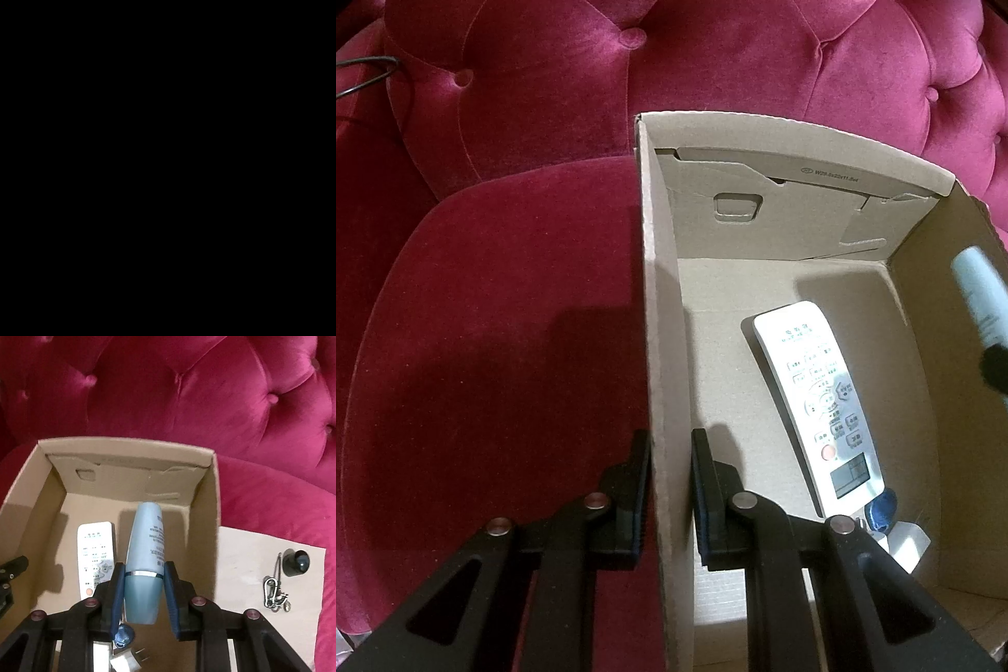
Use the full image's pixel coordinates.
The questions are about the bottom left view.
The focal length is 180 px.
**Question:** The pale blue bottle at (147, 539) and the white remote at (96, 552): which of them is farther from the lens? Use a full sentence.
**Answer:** Of the pale blue bottle at (147, 539) and the white remote at (96, 552), the one sitting further away is the white remote.

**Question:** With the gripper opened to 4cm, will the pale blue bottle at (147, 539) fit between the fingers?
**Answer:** yes

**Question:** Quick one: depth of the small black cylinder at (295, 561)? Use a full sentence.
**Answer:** Along the camera's viewing axis, the small black cylinder at (295, 561) is 18.9cm out.

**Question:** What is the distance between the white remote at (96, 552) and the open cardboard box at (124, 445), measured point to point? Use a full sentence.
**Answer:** The white remote at (96, 552) and the open cardboard box at (124, 445) sit about 13.0cm from each other.

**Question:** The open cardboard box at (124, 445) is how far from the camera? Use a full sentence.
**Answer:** The open cardboard box at (124, 445) lies at roughly 17.8cm from the camera.

